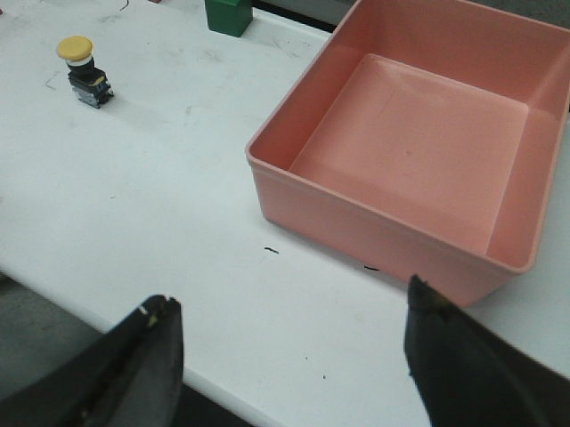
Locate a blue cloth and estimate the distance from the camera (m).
not found
